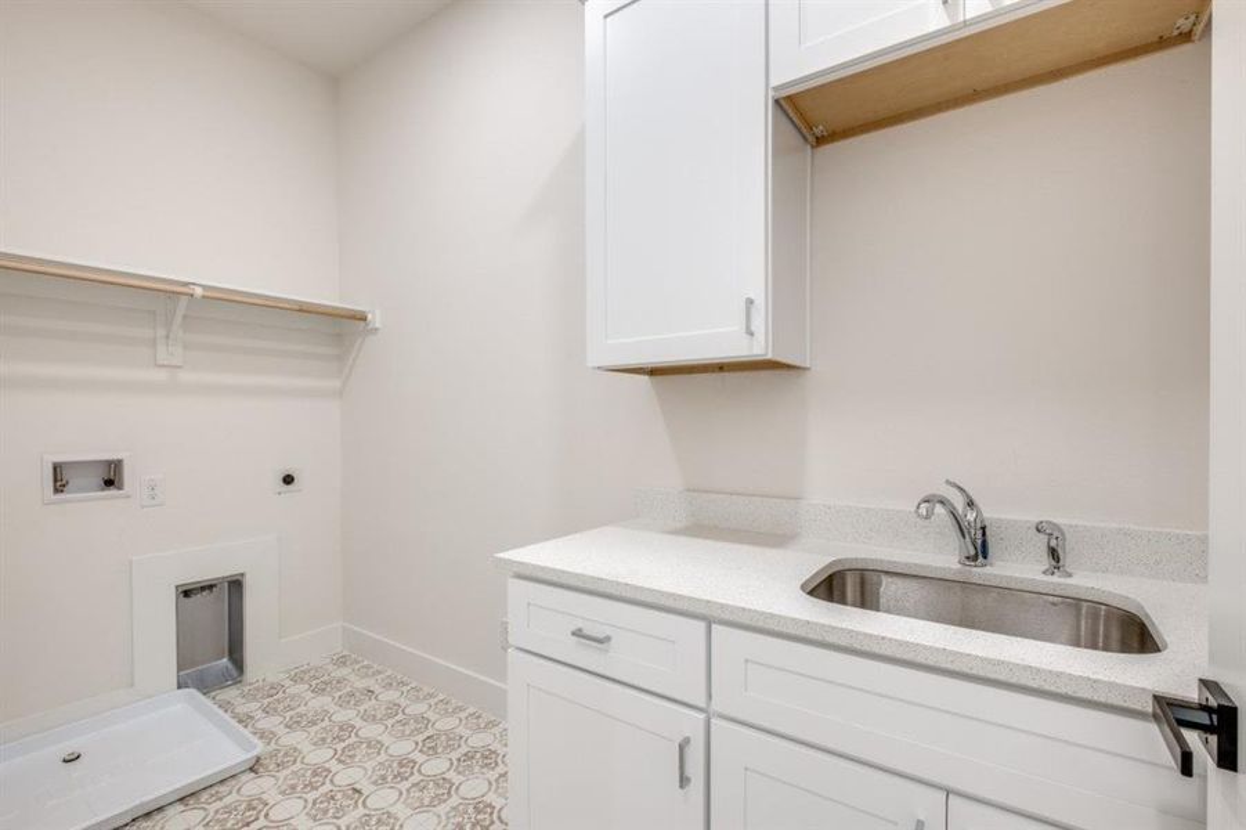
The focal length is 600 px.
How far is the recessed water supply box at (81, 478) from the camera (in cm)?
217.4
